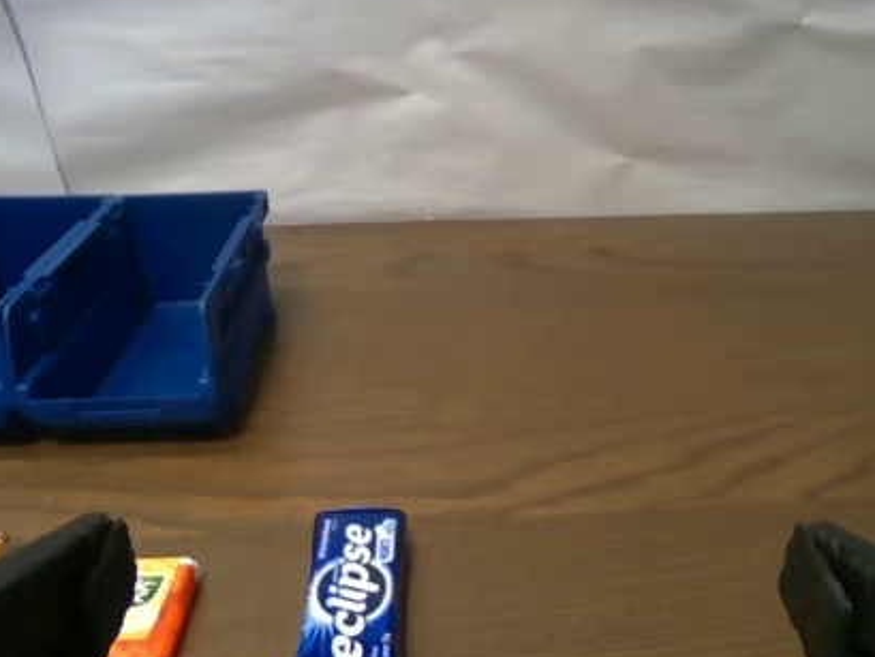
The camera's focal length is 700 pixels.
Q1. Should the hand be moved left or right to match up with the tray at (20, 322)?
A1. Left!

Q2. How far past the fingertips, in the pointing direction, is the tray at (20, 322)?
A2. Still 216 mm.

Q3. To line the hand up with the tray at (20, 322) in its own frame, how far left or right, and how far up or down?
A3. You'd move 219 mm to the left and 93 mm down.

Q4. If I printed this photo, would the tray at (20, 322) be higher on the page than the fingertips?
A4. Yes.

